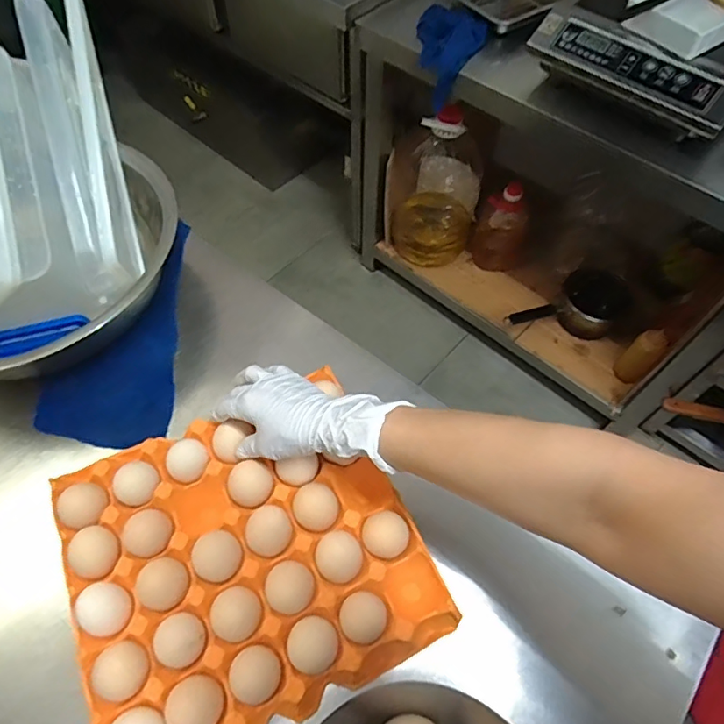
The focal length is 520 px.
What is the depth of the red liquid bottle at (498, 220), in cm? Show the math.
Edge pixels: (516, 180), (487, 271)
True span ≈ 26.4 cm
Apparent span = sqrt((516 - 487)^2 + (271 - 180)^2) = 96 px
Distance from the camera = focal length * true span / apparent span = 520 * 26.4 / 96 = 143.0 cm
